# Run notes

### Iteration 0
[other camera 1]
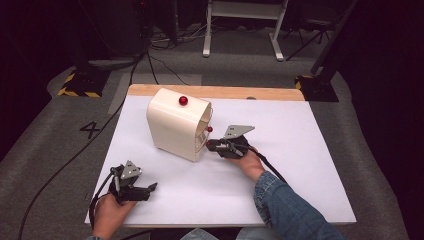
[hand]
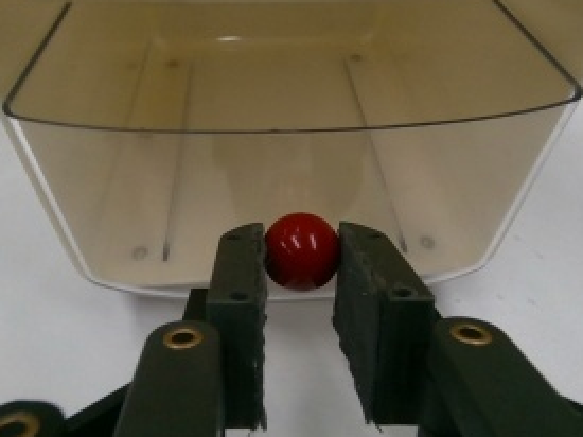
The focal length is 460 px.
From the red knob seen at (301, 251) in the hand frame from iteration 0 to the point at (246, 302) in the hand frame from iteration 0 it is three centimetres.
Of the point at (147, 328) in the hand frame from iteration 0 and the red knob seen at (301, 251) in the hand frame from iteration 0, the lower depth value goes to the red knob seen at (301, 251) in the hand frame from iteration 0.

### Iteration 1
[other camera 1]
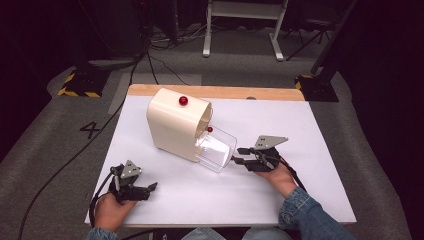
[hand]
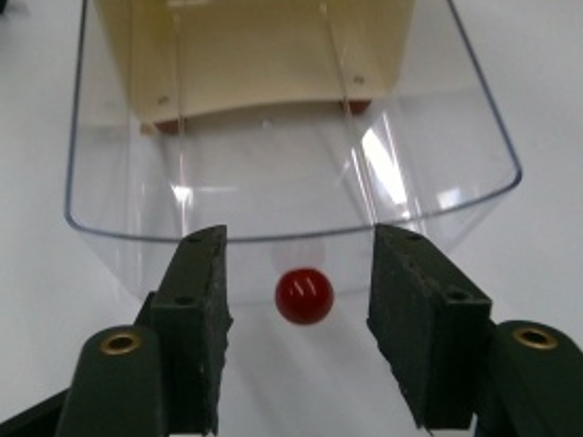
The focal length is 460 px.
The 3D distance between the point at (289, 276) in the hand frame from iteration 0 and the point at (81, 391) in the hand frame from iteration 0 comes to eight centimetres.
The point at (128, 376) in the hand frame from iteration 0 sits fourteen centimetres from the camera.
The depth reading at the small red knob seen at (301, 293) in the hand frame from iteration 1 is thirteen centimetres.
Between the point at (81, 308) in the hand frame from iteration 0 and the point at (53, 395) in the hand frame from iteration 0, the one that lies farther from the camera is the point at (81, 308) in the hand frame from iteration 0.
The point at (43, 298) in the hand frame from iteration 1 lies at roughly seventeen centimetres from the camera.
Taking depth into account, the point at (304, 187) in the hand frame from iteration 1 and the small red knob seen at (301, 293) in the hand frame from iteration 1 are eight centimetres apart.
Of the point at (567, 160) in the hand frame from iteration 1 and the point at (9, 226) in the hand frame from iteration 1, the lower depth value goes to the point at (9, 226) in the hand frame from iteration 1.
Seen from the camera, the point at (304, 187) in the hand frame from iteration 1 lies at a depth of twenty-one centimetres.
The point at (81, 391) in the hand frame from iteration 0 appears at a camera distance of thirteen centimetres.
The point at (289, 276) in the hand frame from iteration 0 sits ten centimetres from the camera.
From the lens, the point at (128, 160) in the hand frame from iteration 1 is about twenty-two centimetres away.
